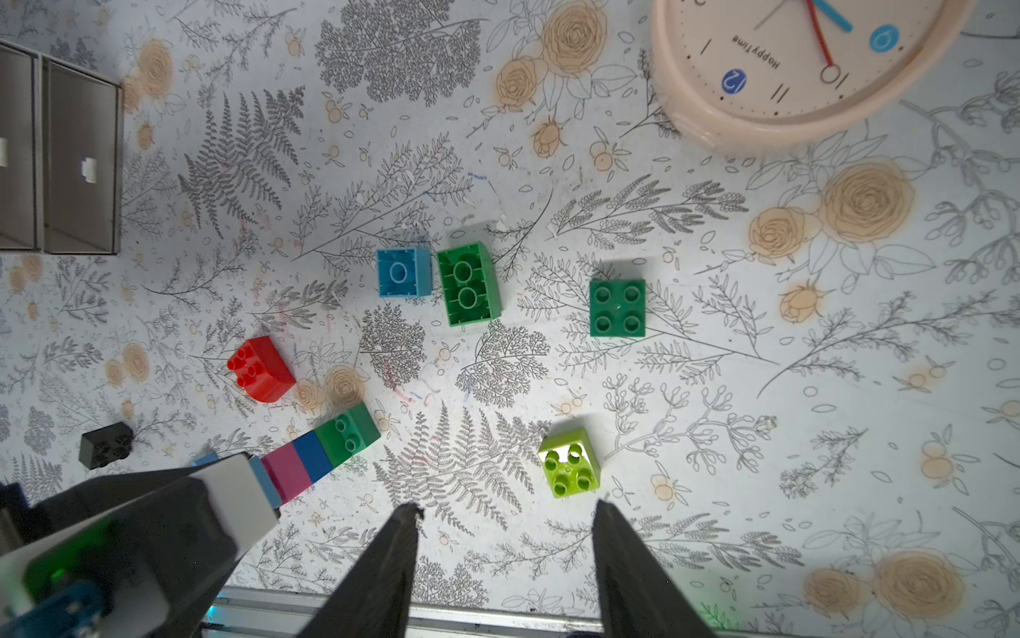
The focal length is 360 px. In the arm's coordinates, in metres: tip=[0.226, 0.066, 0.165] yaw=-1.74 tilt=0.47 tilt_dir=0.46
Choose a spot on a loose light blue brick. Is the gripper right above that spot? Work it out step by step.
Loose light blue brick: pixel (403, 273)
Going straight down, the gripper lands at: (572, 378)
Gap right in the picture ≈ -0.117 m
Gap up in the picture ≈ 0.065 m
Picture right, in the arm's axes = (cos(yaw), sin(yaw)) = (cos(-1.74), sin(-1.74)) = (-0.168, -0.986)
Picture up, in the arm's axes = (-sin(yaw), cos(yaw)) = (0.986, -0.168)
Move = gap right × picture right + gap up × picture up = -0.117 × (-0.168, -0.986) + 0.065 × (0.986, -0.168) = (0.084, 0.104) m
New position = tip + move = (0.226, 0.066) + (0.084, 0.104) = (0.310, 0.170) m
Length of the move = √(0.084² + 0.104²) = 0.134 m
Lined up (within 0.02 m)? 0.134 ≥ 0.02, so no
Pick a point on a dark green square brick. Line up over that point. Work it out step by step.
Dark green square brick: pixel (616, 308)
Going straight down, the gripper lands at: (572, 378)
Gap right in the picture ≈ 0.027 m
Gap up in the picture ≈ 0.046 m
Picture right, in the arm's axes = (cos(yaw), sin(yaw)) = (cos(-1.74), sin(-1.74)) = (-0.168, -0.986)
Picture up, in the arm's axes = (-sin(yaw), cos(yaw)) = (0.986, -0.168)
Move = gap right × picture right + gap up × picture up = 0.027 × (-0.168, -0.986) + 0.046 × (0.986, -0.168) = (0.041, -0.034) m
New position = tip + move = (0.226, 0.066) + (0.041, -0.034) = (0.267, 0.032) m
Length of the move = √(0.041² + (-0.034)²) = 0.053 m
Lined up before moving (within 0.02 m)? 0.053 ≥ 0.02, so no
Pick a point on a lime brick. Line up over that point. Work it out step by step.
Lime brick: pixel (569, 464)
Going straight down, the gripper lands at: (572, 378)
Gap right in the picture ≈ 0.001 m
Gap up in the picture ≈ -0.049 m
Picture right, in the arm's axes = (cos(yaw), sin(yaw)) = (cos(-1.74), sin(-1.74)) = (-0.168, -0.986)
Picture up, in the arm's axes = (-sin(yaw), cos(yaw)) = (0.986, -0.168)
Move = gap right × picture right + gap up × picture up = 0.001 × (-0.168, -0.986) + (-0.049) × (0.986, -0.168) = (-0.048, 0.007) m
New position = tip + move = (0.226, 0.066) + (-0.048, 0.007) = (0.178, 0.073) m
Length of the move = √((-0.048)² + 0.007²) = 0.049 m
Lined up before moving (within 0.02 m)? 0.049 ≥ 0.02, so no
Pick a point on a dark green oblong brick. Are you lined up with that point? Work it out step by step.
Dark green oblong brick: pixel (469, 284)
Going straight down, the gripper lands at: (572, 378)
Gap right in the picture ≈ -0.065 m
Gap up in the picture ≈ 0.059 m
Picture right, in the arm's axes = (cos(yaw), sin(yaw)) = (cos(-1.74), sin(-1.74)) = (-0.168, -0.986)
Picture up, in the arm's axes = (-sin(yaw), cos(yaw)) = (0.986, -0.168)
Move = gap right × picture right + gap up × picture up = -0.065 × (-0.168, -0.986) + 0.059 × (0.986, -0.168) = (0.069, 0.054) m
New position = tip + move = (0.226, 0.066) + (0.069, 0.054) = (0.295, 0.120) m
Length of the move = √(0.069² + 0.054²) = 0.088 m
Lined up (within 0.02 m)? 0.088 ≥ 0.02, so no
